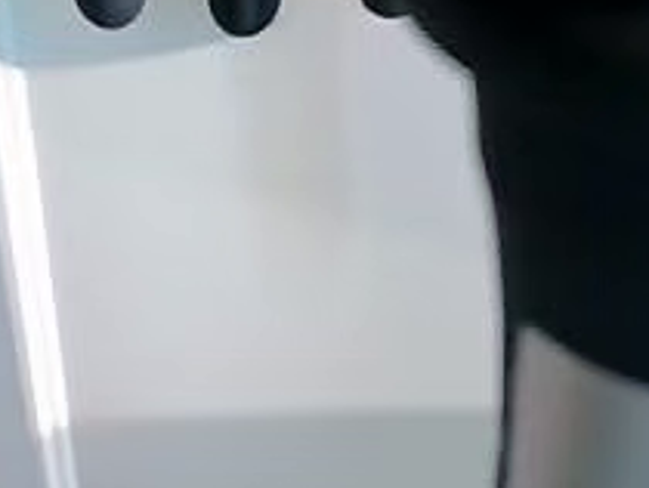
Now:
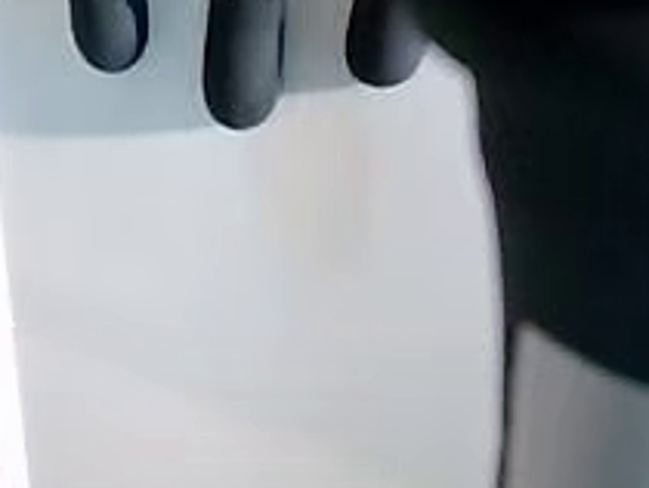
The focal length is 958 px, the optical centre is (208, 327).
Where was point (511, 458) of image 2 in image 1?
on the gripper
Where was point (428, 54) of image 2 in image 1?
out of view
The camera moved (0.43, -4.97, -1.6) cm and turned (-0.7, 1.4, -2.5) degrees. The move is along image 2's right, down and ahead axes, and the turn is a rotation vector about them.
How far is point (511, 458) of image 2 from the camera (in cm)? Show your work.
Same point in image 1: it moves with the camera, so can't triangulate
Depth ≈ 7.7 cm
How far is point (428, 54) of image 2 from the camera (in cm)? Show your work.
Same point in image 1: out of view, so can't triangulate
Depth ≈ 15.5 cm
